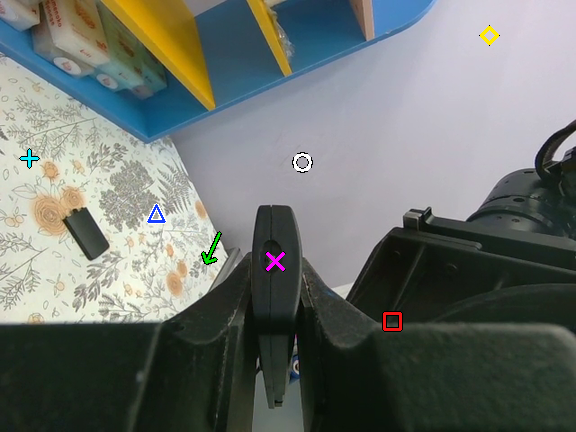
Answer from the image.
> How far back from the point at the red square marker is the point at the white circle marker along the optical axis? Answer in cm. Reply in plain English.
About 58.4 cm.
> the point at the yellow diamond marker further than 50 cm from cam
yes
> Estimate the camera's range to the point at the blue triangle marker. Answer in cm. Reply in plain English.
About 56.9 cm.
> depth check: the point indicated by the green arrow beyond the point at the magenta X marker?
yes
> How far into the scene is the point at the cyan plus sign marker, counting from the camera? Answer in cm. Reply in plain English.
Looks like 37.0 cm.
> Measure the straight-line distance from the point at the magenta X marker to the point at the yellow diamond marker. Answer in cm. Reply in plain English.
Close to 74.4 cm.
